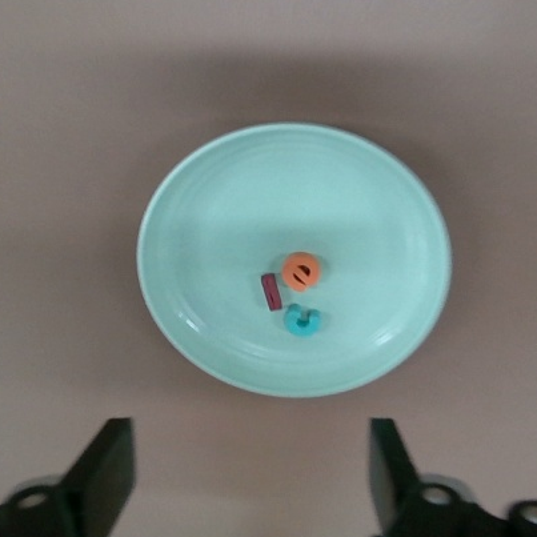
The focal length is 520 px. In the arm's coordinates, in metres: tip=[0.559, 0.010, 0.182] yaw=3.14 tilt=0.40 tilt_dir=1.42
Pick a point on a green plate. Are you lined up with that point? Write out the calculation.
Green plate: pixel (269, 191)
Going straight down, the gripper lands at: (284, 203)
Gap right in the image ≈ -0.009 m
Gap up in the image ≈ 0.009 m
Image right, in the arm's axes = (cos(yaw), sin(yaw)) = (cos(3.14), sin(3.14)) = (-1.000, 0.002)
Image up, in the arm's axes = (-sin(yaw), cos(yaw)) = (-0.002, -1.000)
Move = gap right · image right + gap up · image up = -0.009 · (-1.000, 0.002) + 0.009 · (-0.002, -1.000) = (0.009, -0.009) m
Goal = tip + move = (0.559, 0.010) + (0.009, -0.009) = (0.568, 0.001) m
Length of the move = √(0.009² + (-0.009)²) = 0.013 m
Lined up (within 0.02 m)? 0.013 < 0.02, so yes
